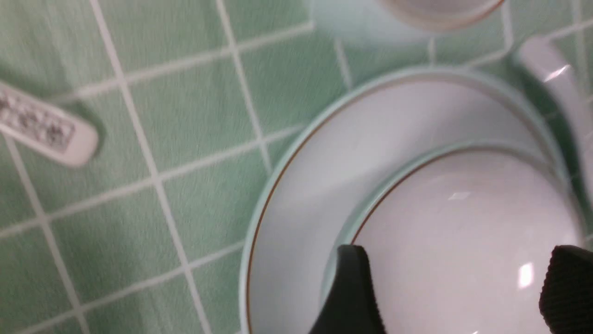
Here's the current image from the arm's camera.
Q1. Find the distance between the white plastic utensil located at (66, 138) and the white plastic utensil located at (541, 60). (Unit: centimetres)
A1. 21 cm.

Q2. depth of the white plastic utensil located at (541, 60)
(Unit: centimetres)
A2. 21 cm.

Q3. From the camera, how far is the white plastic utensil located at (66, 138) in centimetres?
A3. 14 cm.

